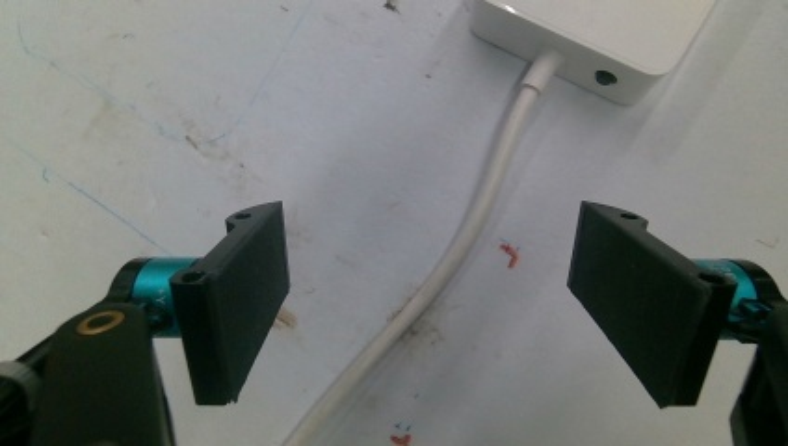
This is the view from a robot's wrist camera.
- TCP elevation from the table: 74mm
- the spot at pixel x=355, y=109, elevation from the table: 0mm
